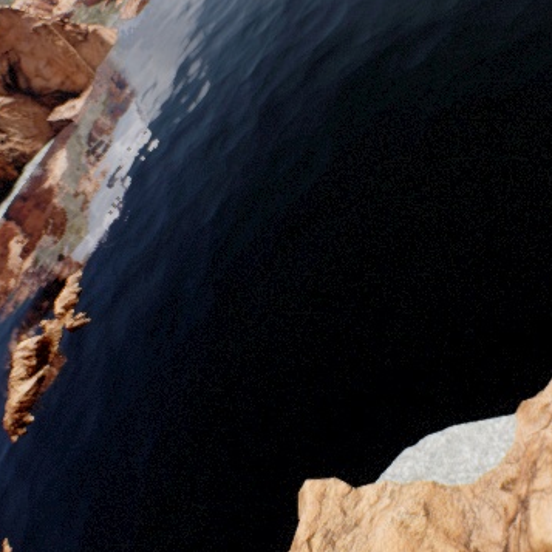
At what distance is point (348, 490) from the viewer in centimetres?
2439

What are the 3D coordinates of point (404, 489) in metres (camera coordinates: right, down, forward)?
(5.73, 9.28, 22.50)

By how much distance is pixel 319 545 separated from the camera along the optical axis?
69.4ft

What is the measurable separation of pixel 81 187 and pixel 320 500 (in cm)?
5887

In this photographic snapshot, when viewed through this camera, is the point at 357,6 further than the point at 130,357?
Yes

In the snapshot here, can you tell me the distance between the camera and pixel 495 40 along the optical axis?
32.3 m

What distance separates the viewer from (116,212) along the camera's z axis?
5804 centimetres

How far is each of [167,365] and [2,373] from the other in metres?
27.8

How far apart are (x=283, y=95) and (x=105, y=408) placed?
32.0 meters

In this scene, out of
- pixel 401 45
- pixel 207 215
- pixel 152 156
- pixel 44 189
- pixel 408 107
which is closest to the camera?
pixel 408 107

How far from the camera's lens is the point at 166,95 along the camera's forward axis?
221 ft

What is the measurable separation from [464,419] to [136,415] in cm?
2431

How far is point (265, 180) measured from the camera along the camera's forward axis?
138 feet

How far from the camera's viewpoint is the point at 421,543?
18755 millimetres

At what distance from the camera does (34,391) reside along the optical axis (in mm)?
48439

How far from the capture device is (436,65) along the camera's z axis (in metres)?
34.9

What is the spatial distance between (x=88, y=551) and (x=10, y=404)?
2028cm

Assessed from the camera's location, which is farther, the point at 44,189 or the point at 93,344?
the point at 44,189

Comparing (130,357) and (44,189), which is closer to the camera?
(130,357)

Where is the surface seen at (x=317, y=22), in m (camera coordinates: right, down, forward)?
(4.47, -27.03, 50.03)

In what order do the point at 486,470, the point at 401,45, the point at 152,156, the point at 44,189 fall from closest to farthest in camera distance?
the point at 486,470 < the point at 401,45 < the point at 152,156 < the point at 44,189

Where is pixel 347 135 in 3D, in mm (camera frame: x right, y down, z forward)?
(5637, -11200, 37768)

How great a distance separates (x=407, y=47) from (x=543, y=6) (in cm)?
1034
